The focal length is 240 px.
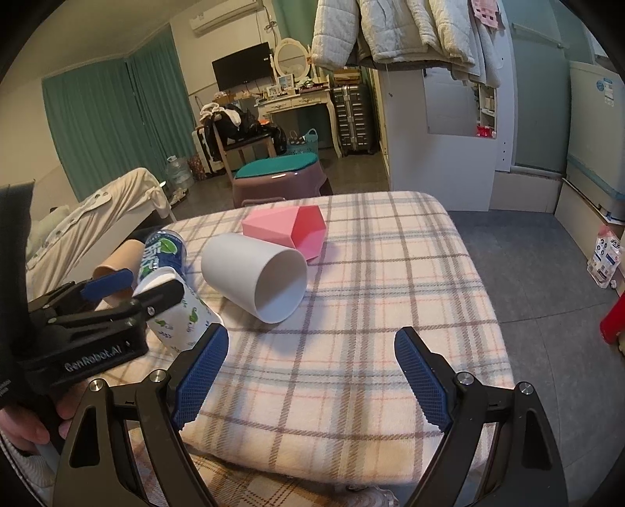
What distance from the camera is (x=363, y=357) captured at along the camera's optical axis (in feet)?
0.601

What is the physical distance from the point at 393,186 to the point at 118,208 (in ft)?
5.607

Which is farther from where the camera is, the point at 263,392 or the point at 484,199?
the point at 484,199

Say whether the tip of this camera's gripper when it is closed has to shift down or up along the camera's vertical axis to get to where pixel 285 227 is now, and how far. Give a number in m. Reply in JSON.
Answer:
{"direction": "up", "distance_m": 0.073}

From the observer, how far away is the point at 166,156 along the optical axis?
2.988 meters

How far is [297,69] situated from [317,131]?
0.766 m

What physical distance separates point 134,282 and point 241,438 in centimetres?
26.0

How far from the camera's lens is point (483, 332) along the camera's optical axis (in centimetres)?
16.6

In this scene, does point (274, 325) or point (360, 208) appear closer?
point (274, 325)

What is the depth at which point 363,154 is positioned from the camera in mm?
2185

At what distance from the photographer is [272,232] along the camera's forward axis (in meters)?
0.265

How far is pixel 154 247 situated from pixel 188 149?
343.1 centimetres

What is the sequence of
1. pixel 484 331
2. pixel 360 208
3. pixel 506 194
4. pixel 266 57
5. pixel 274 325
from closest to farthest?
pixel 484 331 → pixel 274 325 → pixel 360 208 → pixel 506 194 → pixel 266 57

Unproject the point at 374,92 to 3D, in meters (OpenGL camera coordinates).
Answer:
(0.566, 1.554, -1.755)

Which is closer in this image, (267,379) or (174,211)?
(267,379)

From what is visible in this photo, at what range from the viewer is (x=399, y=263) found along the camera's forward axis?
256 mm

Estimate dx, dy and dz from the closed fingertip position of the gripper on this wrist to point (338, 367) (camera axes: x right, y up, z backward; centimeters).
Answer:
(2.0, -4.9, -5.2)

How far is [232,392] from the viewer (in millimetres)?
177

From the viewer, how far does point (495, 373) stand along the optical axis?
135 mm

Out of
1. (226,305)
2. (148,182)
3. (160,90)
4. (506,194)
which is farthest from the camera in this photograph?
(160,90)

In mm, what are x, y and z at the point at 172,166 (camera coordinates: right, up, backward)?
(-1695, 1150, -2394)

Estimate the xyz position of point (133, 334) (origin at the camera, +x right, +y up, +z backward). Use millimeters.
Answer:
(-90, -36, -92)

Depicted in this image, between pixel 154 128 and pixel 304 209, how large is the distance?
395.8 cm

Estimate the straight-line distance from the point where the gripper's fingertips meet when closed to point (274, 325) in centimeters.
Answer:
11.0

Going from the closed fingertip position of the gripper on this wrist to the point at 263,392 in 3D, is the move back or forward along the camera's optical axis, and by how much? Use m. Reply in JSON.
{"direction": "forward", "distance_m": 0.045}

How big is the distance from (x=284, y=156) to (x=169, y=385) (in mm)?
900

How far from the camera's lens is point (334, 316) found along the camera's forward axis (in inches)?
8.73
